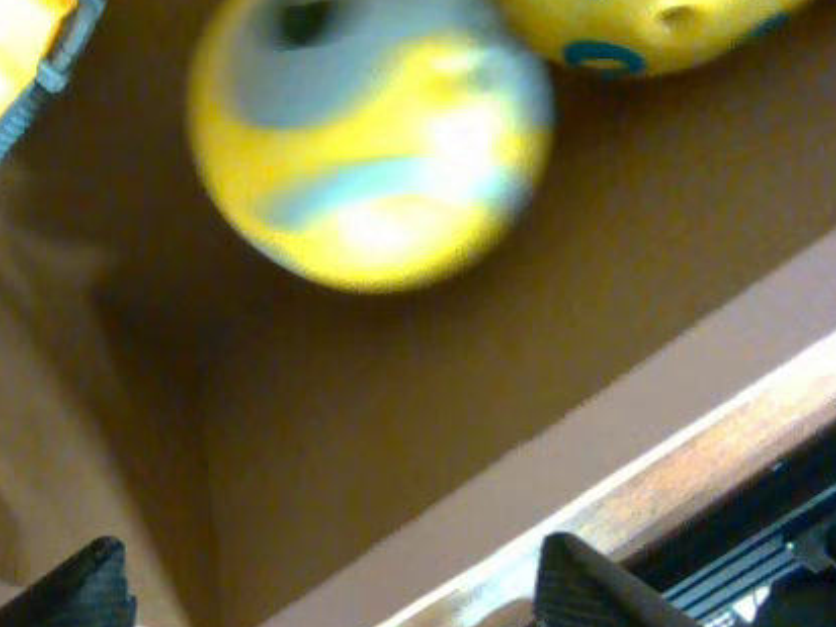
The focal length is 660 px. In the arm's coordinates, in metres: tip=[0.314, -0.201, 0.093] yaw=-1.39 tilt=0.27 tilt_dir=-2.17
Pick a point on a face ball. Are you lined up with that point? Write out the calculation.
Face ball: pixel (371, 100)
Going straight down, the gripper lands at: (266, 242)
Offset right in the image ≈ 0.013 m
Offset up in the image ≈ 0.054 m
Image right, in the arm's axes = (cos(yaw), sin(yaw)) = (cos(-1.39), sin(-1.39)) = (0.180, -0.984)
Image up, in the arm's axes = (-sin(yaw), cos(yaw)) = (0.984, 0.180)
Move = offset right × image right + offset up × image up = 0.013 × (0.180, -0.984) + 0.054 × (0.984, 0.180) = (0.055, -0.003) m
Target = tip + move = (0.314, -0.201) + (0.055, -0.003) = (0.369, -0.204) m
Length of the move = √(0.055² + (-0.003)²) = 0.055 m
Lined up (within 0.02 m)? 0.055 ≥ 0.02, so no
